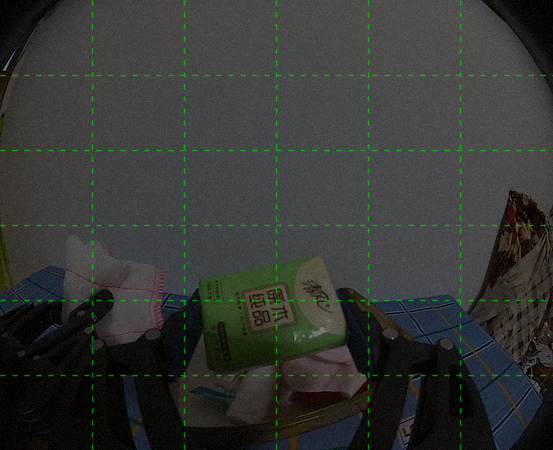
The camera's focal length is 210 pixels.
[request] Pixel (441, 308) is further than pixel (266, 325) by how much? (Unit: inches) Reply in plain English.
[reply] Along the depth axis, pixel (441, 308) lies beyond pixel (266, 325) by 9.1 inches.
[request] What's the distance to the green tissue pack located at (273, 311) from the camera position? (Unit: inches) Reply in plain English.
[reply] The depth of the green tissue pack located at (273, 311) is 3.6 inches.
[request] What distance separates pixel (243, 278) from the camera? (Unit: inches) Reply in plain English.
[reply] The depth of pixel (243, 278) is 4.0 inches.
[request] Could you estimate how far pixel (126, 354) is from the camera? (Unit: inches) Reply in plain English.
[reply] From the lens, pixel (126, 354) is about 2.4 inches away.
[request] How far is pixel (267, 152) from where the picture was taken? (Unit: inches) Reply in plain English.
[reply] Measured from the camera, pixel (267, 152) is 11.6 inches away.
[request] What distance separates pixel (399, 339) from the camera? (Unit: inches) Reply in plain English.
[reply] The camera is separated from pixel (399, 339) by 2.6 inches.
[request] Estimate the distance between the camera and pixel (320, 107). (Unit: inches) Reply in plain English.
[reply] The depth of pixel (320, 107) is 10.7 inches.
